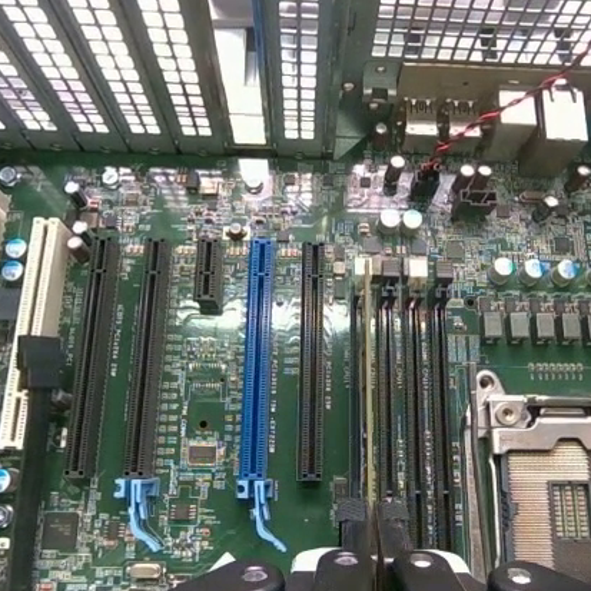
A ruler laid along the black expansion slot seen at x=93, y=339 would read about 9.0 cm.
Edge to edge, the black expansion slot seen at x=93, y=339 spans 1.3 cm.
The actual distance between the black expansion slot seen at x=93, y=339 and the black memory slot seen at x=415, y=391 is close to 12.3 cm.
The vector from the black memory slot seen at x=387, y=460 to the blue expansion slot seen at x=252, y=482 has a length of 4.9 cm.
